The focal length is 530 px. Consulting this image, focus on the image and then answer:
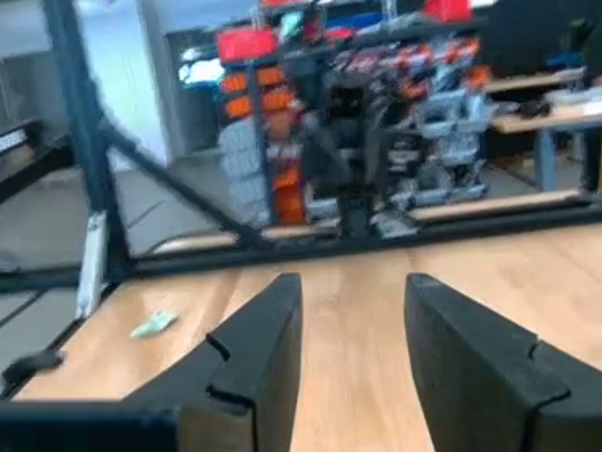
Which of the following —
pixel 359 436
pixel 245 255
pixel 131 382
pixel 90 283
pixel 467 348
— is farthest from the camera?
pixel 245 255

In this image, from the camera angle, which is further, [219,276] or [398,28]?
[398,28]

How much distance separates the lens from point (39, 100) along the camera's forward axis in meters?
4.803

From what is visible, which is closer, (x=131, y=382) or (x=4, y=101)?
(x=131, y=382)

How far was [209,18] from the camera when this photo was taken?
4.654 meters

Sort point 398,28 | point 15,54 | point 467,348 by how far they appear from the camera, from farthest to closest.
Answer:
point 15,54
point 398,28
point 467,348

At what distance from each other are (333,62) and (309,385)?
367 mm

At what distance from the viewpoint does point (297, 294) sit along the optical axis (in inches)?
3.77

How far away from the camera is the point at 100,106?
71.6 centimetres

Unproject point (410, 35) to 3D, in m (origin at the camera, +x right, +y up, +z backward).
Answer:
(0.452, 0.791, -2.156)

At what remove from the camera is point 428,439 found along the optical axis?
37.0 centimetres

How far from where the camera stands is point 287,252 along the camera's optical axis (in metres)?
0.751

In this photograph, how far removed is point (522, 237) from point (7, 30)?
5.237 metres

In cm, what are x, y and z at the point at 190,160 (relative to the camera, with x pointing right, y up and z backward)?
(-102.7, 60.9, -487.5)

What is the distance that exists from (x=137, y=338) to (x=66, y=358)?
0.076 meters

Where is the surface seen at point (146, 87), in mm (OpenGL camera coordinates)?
(-1418, 1272, -4775)

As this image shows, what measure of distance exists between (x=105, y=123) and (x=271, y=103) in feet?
6.185

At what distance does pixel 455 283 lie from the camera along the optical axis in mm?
606

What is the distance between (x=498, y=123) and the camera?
218.9 centimetres

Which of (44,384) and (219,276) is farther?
(219,276)

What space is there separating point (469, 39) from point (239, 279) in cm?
185.7

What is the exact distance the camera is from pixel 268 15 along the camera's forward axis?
3.121 meters

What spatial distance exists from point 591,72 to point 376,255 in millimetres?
2593
